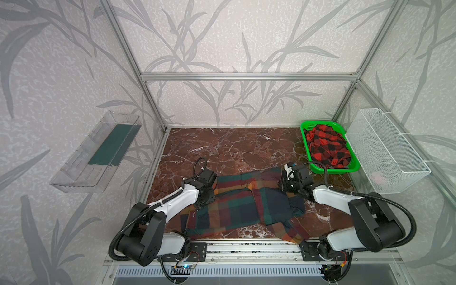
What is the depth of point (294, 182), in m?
0.799
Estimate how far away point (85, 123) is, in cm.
65.2
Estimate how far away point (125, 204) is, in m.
0.880
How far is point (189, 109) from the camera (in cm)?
117.7
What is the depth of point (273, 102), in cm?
113.8
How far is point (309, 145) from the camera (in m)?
1.016
